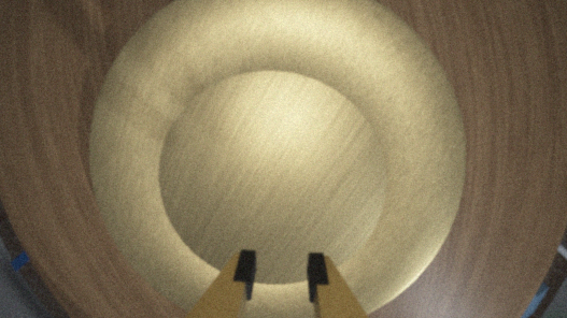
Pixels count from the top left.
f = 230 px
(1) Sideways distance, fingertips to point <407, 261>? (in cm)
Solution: 8.3 cm to the right
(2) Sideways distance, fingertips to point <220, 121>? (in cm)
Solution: 3.3 cm to the left
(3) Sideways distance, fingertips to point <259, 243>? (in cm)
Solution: 1.5 cm to the left
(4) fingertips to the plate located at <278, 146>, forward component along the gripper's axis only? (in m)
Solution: 0.032 m
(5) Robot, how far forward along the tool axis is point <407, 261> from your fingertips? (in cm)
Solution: 2.2 cm
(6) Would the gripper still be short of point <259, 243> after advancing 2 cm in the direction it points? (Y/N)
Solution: Y
